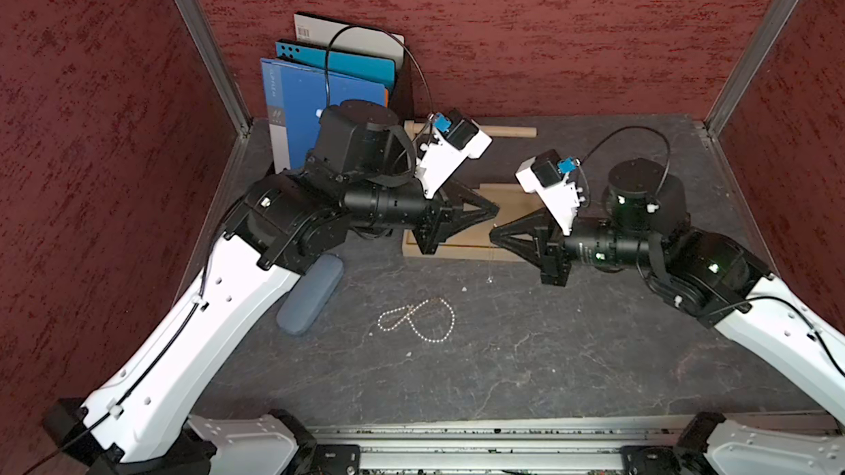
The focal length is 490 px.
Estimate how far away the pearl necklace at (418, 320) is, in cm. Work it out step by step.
Opposite edges: (379, 320), (457, 320)
Actual size ≈ 14.5 cm
Size in pixels = 457 - 379 = 78 px
Distance = focal length * actual size / size in pixels = 490 * 14.5 / 78 = 91.1 cm
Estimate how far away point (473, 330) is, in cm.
90.2
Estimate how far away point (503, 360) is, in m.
0.867
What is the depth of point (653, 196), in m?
0.472
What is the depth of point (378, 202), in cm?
49.7
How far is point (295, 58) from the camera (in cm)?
94.8
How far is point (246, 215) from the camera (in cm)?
42.8
